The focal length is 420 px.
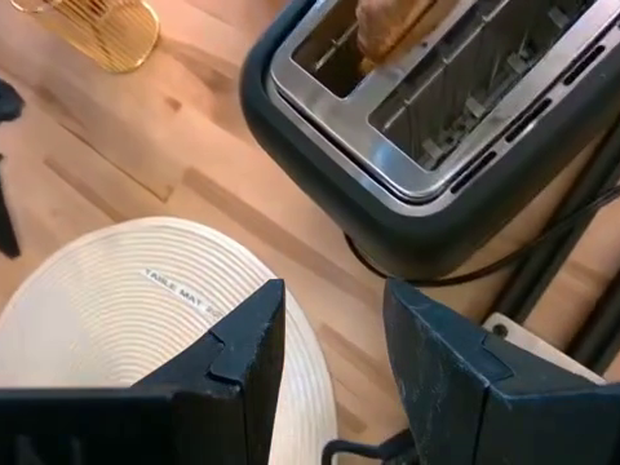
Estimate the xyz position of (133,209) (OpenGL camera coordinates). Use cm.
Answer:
(-16.5, 2.1, -39.1)

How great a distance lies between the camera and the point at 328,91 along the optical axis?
0.567 ft

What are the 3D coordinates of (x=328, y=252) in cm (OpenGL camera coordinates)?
(1.5, -1.6, -34.7)

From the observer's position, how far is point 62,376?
0.39m

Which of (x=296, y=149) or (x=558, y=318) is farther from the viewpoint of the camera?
(x=558, y=318)

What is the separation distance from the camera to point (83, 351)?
387mm

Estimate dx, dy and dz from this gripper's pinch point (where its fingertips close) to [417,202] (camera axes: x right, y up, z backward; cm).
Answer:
(3.3, 3.1, -5.4)

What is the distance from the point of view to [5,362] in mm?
405

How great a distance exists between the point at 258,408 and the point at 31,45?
523mm

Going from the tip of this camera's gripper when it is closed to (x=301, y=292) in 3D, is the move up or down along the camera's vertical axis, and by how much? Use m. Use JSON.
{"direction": "down", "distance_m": 0.031}

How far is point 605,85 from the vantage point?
0.522 ft

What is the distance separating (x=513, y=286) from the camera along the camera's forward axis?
0.961 ft

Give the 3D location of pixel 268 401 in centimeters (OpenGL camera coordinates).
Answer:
(-0.8, -3.2, -8.0)

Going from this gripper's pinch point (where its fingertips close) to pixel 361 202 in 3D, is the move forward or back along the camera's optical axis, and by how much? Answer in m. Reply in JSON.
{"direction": "forward", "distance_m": 0.060}

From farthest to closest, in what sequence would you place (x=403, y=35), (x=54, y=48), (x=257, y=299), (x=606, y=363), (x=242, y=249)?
(x=54, y=48) → (x=242, y=249) → (x=606, y=363) → (x=403, y=35) → (x=257, y=299)

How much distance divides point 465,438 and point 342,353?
27.9 centimetres

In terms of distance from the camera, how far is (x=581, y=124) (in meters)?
0.16

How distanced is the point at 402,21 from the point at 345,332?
0.24 m

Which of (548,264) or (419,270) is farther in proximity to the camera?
(548,264)

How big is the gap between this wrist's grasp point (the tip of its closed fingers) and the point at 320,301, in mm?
238

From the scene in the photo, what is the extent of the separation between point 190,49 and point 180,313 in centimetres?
24.7

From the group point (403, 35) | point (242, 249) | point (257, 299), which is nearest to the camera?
point (257, 299)

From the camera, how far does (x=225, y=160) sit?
37.6cm

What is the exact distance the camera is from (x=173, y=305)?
370 mm

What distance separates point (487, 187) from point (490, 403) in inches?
4.62

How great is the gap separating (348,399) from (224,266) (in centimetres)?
15.0

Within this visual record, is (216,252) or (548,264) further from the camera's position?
(216,252)
